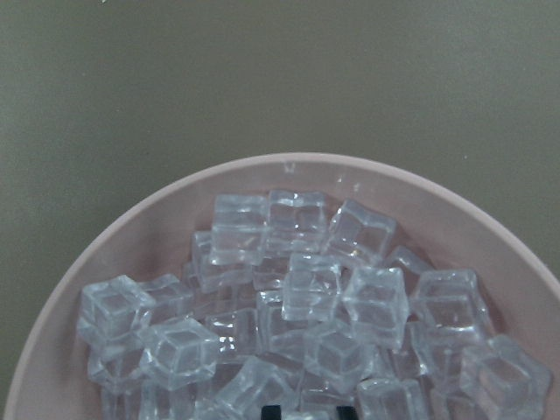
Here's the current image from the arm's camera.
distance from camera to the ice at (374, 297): 16.8 cm
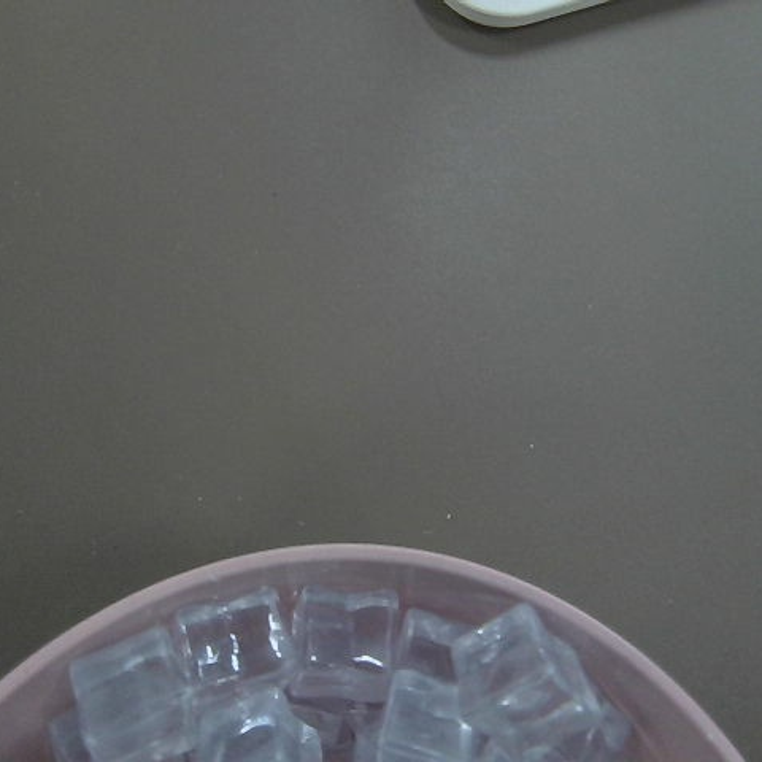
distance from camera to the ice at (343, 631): 17.2 cm
